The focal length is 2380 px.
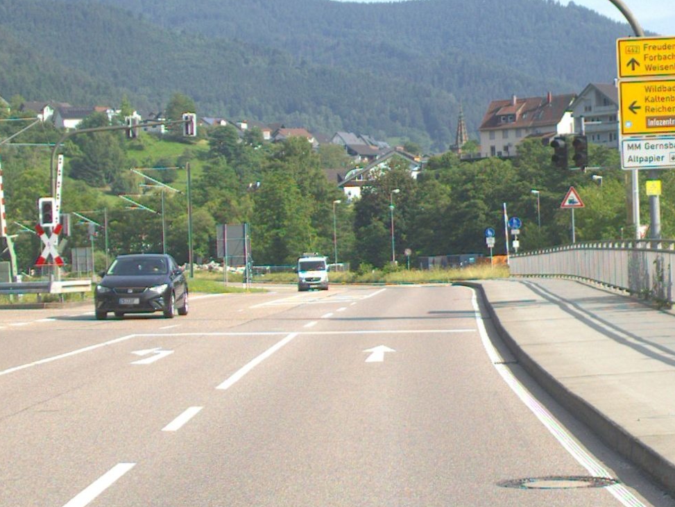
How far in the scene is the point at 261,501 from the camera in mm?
14747

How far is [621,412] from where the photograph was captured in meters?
19.7

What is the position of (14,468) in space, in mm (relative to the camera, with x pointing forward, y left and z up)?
(16926, 2291, -1512)

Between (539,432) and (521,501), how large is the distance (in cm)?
521

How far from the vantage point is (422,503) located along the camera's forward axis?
14.5 metres

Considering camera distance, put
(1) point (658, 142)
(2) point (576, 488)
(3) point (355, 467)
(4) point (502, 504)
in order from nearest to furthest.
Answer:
1. (4) point (502, 504)
2. (2) point (576, 488)
3. (3) point (355, 467)
4. (1) point (658, 142)

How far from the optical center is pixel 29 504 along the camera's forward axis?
1460cm

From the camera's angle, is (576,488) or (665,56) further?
(665,56)

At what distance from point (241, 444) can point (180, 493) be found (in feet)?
12.8

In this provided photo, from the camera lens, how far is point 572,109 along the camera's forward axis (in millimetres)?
46896

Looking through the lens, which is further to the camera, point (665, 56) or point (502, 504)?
point (665, 56)

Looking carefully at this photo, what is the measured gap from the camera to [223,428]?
20.7 m

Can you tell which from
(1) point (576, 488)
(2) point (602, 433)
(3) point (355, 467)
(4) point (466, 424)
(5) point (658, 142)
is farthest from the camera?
(5) point (658, 142)

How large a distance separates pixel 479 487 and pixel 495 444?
3.51m

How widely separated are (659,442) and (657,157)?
30.4 meters

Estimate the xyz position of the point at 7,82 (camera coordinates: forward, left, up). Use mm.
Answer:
(66098, 9095, 4665)

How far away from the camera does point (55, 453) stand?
18.2 meters

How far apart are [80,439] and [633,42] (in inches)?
1123

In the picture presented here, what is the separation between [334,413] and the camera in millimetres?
22722

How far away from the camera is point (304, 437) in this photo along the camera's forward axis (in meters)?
19.9

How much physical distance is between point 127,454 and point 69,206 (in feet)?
164

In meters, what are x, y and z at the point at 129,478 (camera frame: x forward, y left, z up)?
(16.22, 1.42, -1.52)

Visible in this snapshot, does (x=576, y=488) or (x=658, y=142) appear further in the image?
(x=658, y=142)
